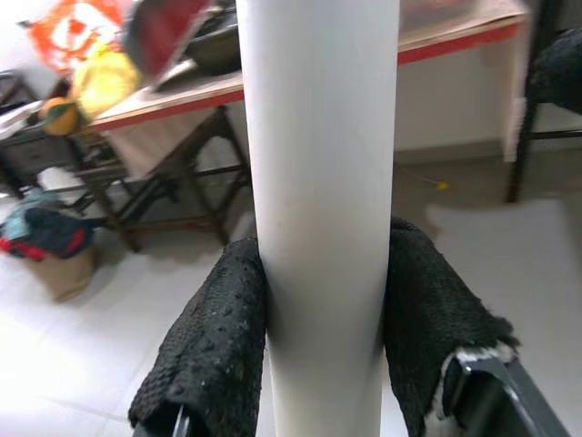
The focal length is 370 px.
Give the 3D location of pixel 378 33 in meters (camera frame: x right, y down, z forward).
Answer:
(0.014, -0.031, 0.062)

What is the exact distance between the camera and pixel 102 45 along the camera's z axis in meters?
1.269

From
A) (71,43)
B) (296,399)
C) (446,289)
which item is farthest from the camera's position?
(71,43)

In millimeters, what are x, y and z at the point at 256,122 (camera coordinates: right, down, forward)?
(-7, -18, 69)

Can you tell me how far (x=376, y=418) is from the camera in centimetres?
9.8

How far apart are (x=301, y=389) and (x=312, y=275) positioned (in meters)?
0.032

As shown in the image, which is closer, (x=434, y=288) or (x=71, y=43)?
(x=434, y=288)

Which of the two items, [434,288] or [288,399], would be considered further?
[288,399]

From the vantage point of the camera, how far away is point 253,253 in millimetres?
79

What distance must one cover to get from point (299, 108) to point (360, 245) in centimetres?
2.8

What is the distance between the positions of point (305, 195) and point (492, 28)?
562 mm

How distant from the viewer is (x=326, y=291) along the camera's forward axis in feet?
0.243

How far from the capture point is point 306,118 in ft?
0.211

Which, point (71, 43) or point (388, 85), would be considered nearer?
point (388, 85)

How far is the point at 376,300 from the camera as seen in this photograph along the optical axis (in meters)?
0.078

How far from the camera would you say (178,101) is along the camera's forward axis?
761 millimetres

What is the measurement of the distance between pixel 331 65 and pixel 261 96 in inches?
0.53

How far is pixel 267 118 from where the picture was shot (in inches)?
2.64

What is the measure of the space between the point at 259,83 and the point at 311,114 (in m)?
0.011

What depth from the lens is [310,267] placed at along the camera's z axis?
0.239ft

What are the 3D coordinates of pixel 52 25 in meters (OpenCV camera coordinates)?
(-0.814, -0.650, 1.247)

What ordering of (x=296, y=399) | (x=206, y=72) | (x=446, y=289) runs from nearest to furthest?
(x=446, y=289), (x=296, y=399), (x=206, y=72)

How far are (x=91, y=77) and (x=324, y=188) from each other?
120.9cm
